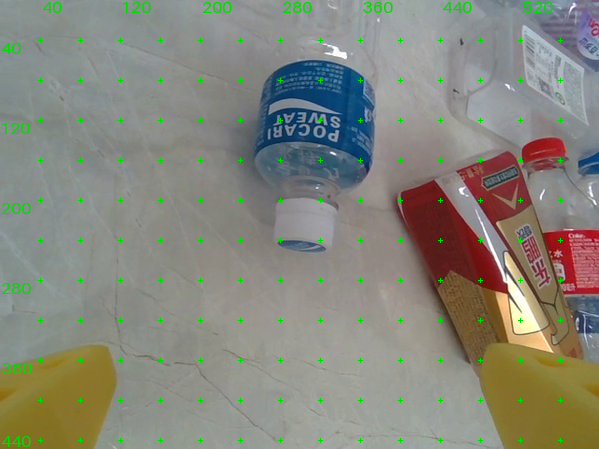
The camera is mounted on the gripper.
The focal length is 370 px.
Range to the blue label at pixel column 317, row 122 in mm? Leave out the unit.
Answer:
169
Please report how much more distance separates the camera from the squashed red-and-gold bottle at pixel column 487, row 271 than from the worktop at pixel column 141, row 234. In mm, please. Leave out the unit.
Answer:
28
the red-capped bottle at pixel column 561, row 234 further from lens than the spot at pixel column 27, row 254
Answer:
Yep
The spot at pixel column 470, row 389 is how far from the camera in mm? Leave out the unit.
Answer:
257
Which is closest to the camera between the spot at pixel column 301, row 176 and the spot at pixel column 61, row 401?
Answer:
spot at pixel column 61, row 401
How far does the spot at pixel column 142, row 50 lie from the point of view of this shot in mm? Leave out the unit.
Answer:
203
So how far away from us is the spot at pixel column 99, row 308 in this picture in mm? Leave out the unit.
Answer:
168
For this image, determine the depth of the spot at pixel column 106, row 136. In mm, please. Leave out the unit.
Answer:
185
